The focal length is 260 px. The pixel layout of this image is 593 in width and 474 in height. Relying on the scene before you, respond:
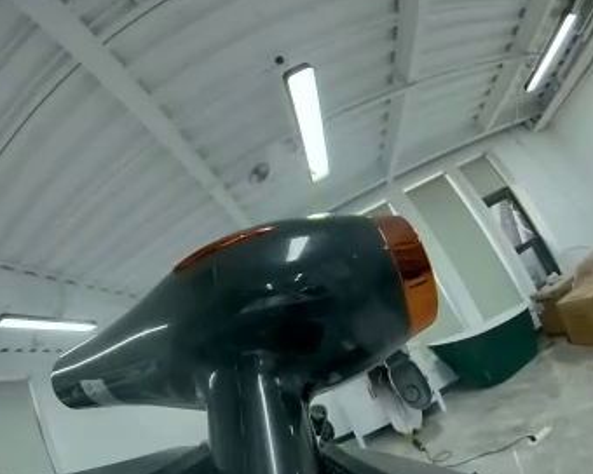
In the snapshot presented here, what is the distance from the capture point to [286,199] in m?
3.18

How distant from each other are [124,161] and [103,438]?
161.79 inches

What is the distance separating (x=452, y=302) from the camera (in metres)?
2.96

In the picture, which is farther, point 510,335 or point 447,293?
point 447,293

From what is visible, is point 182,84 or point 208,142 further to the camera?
point 208,142

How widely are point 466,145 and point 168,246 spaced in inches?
169.11

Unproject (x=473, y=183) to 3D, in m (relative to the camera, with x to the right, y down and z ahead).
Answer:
(2.534, -0.884, 3.626)

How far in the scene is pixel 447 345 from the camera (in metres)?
2.29

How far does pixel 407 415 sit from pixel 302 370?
8.678 feet

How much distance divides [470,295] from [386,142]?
2046mm

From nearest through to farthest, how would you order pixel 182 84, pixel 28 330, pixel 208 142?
pixel 182 84 → pixel 208 142 → pixel 28 330

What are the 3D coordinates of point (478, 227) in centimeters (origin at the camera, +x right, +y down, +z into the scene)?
(243.4, -24.6, 331.4)

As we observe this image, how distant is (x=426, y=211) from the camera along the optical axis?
3.50 meters

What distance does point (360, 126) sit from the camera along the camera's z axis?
8.874ft

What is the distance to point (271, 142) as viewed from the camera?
2324 mm

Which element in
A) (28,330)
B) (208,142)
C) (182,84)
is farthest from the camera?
(28,330)

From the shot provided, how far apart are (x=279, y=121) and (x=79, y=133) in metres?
1.43

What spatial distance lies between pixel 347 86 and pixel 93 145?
1927 mm

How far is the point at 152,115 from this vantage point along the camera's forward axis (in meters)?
1.47

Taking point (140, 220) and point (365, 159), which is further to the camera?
point (365, 159)

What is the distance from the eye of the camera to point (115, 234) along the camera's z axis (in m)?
2.15

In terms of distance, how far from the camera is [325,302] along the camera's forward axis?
95mm

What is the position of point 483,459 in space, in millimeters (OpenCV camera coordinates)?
(1251, 1286, 1097)
